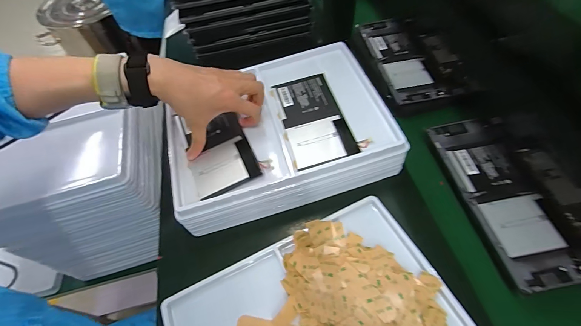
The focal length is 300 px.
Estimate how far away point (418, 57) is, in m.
0.59
